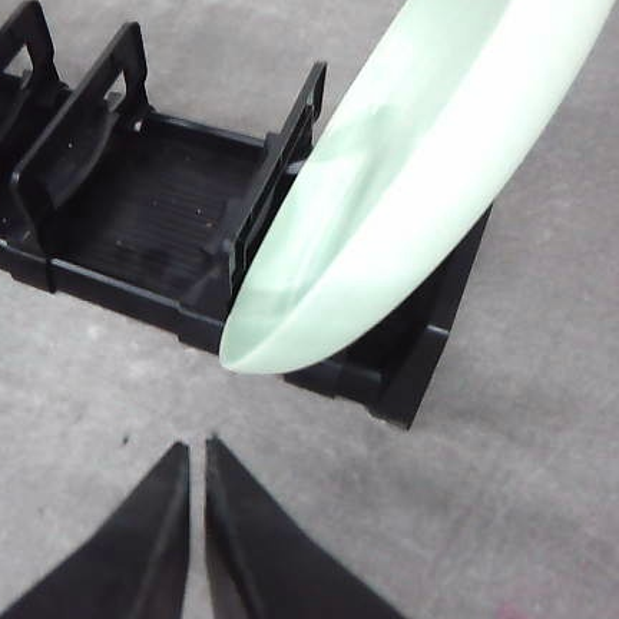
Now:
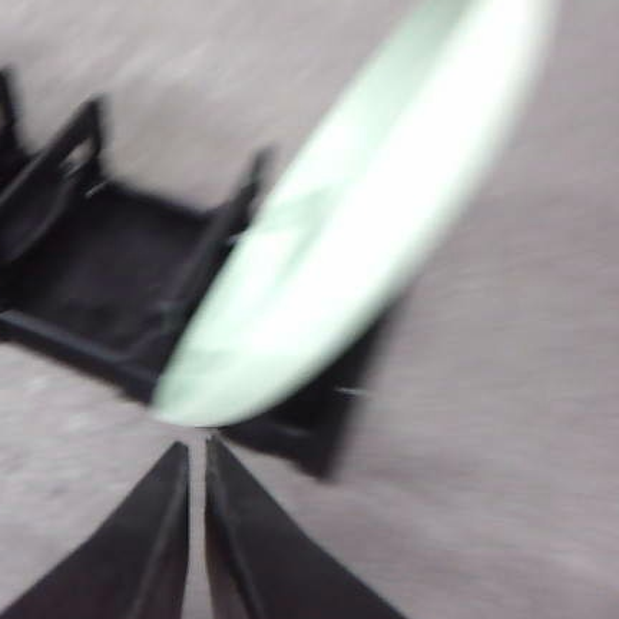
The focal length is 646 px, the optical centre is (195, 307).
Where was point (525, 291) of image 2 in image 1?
out of view
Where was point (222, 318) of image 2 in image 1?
[287, 255]
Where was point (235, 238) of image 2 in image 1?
[297, 167]
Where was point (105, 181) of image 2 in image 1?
[151, 112]
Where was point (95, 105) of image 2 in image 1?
[137, 27]
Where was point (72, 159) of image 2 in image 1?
[116, 90]
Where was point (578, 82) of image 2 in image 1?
out of view
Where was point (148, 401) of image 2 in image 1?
[210, 346]
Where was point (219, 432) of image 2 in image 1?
[288, 375]
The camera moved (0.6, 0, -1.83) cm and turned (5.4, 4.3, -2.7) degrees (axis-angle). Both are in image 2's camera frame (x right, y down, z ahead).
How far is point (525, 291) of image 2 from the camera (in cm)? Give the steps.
Same point in image 1: out of view, so can't triangulate
Depth by eye: about 34.3 cm
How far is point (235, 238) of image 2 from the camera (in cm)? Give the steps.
Same point in image 1: (297, 167)
Lens distortion: small
Corrected for the turn = (297, 167) rotated by (-5.4, -4.3, 2.7) degrees = (251, 234)
Shift in x = 251 - 235 = 16 px
Pixels from centre = 251 - 195 = 56 px
Depth = (focal length * move right - pixels from centre * move ahead) / shift = (646 * 0.6 - 56 * (-1.83)) / 16 = (387.6 - (-102.48)) / 16 = 490.08 / 16 = 30.6 cm
